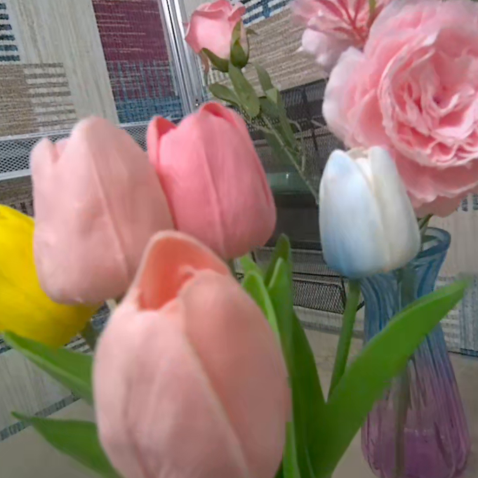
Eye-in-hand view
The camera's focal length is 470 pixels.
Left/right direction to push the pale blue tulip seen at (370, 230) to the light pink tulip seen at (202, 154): left.
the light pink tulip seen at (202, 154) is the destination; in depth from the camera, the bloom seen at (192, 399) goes farther
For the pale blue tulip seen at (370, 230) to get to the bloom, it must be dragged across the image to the left.
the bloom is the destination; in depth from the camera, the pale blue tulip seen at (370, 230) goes closer
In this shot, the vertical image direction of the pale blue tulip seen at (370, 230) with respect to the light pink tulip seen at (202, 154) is down.
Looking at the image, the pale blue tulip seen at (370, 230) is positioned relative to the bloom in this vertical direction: up.
